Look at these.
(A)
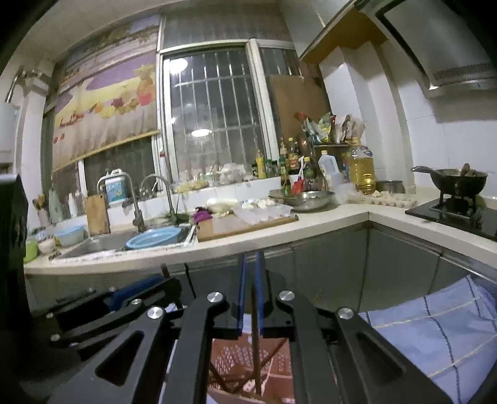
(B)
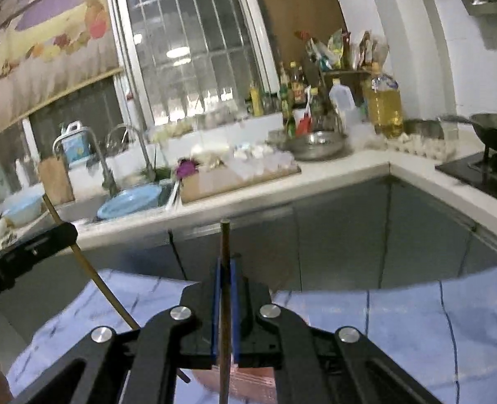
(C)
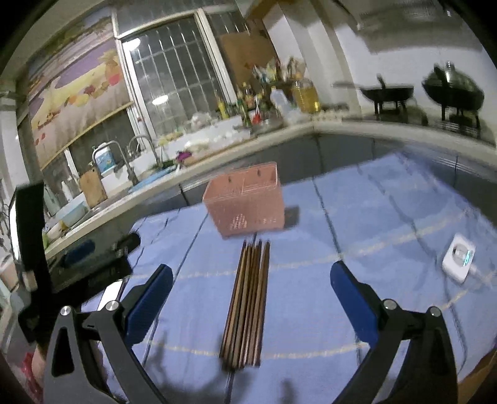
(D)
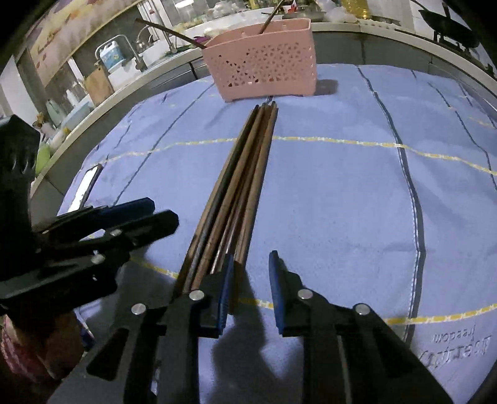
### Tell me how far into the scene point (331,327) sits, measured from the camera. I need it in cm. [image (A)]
6.2 centimetres.

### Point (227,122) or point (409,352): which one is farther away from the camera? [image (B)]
Point (227,122).

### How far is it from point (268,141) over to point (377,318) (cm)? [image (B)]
91.5 centimetres.

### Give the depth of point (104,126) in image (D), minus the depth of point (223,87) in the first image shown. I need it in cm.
-62.5 centimetres.

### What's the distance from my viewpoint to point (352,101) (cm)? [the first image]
92.6 centimetres.

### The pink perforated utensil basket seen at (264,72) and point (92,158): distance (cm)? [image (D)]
46.7 centimetres.

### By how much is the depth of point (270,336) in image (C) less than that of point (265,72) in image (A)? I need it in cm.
93.0 centimetres.

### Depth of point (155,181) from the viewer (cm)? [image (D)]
21.1 centimetres.

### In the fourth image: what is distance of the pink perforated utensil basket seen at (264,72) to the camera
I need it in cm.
21.6 centimetres.

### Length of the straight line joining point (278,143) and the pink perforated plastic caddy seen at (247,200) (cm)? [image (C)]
61.7 centimetres.

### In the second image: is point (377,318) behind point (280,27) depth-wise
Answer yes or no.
No.

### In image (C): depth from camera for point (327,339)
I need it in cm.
19.0 centimetres.

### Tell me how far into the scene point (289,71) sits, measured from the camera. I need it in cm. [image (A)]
128.5 centimetres.

